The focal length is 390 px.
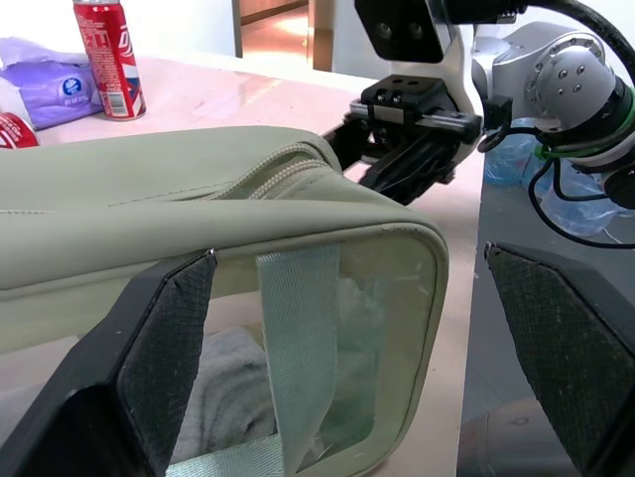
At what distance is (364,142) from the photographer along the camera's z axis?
0.23 meters

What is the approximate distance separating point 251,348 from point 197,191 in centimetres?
10.8

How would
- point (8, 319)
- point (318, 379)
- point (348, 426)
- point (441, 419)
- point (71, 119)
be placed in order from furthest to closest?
point (71, 119)
point (441, 419)
point (348, 426)
point (318, 379)
point (8, 319)

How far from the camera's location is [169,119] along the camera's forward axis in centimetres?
52.7

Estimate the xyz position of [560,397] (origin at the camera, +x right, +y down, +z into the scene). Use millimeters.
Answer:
(46, 30, 73)

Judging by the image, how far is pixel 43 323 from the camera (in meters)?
0.10

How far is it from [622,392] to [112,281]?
0.10 m

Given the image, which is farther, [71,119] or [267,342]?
[71,119]

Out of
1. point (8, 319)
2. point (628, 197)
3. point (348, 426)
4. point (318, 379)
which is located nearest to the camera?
point (8, 319)

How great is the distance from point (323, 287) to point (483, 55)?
0.629 feet

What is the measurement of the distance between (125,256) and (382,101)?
15.7 cm

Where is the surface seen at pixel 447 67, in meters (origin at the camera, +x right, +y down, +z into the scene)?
(0.068, -0.090, 0.202)

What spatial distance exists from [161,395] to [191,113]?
544 mm

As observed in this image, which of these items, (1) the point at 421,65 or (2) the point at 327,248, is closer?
(2) the point at 327,248

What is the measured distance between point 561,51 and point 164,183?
249 mm

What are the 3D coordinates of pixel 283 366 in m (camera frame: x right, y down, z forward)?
(-0.012, 0.042, 0.128)

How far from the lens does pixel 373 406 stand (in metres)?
0.18

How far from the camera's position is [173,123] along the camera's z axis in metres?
0.52

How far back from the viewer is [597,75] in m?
0.24

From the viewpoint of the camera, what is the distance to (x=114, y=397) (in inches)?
2.23

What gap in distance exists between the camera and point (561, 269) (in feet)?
0.25

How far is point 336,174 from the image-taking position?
5.42 inches

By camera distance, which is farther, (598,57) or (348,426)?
(598,57)
